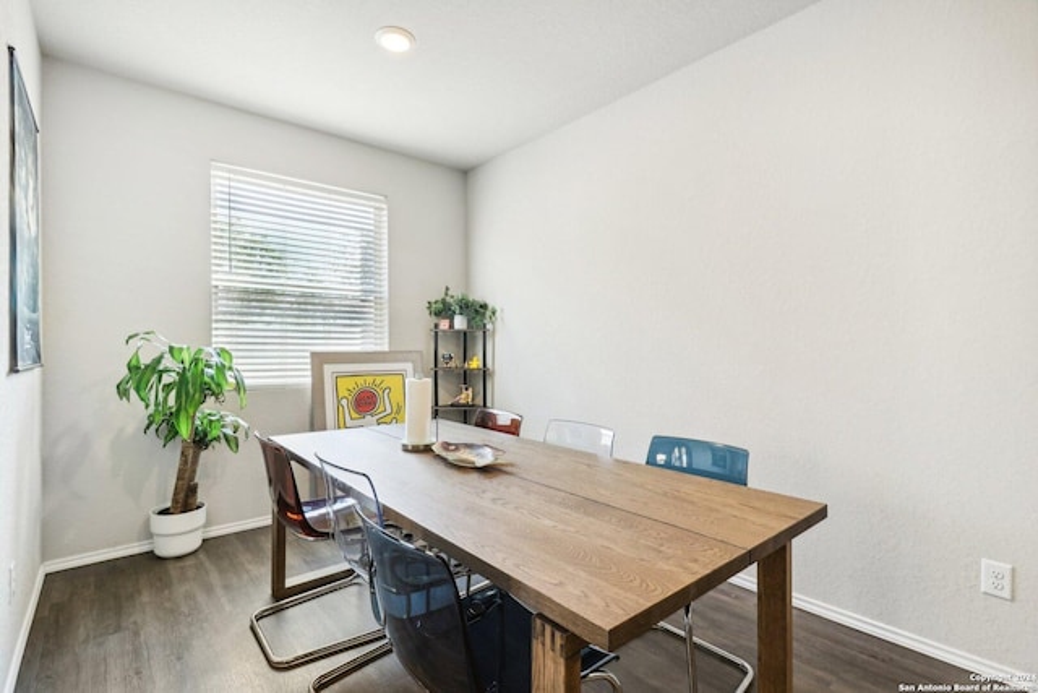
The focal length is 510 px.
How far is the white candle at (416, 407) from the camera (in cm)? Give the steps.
Edge pixels: (418, 377), (418, 446)
True size ≈ 29.4 cm
Size in the image = 446 − 377 = 69 px
Depth = focal length × true size ÷ size in the image = 510 × 29.4 ÷ 69 = 217.3 cm
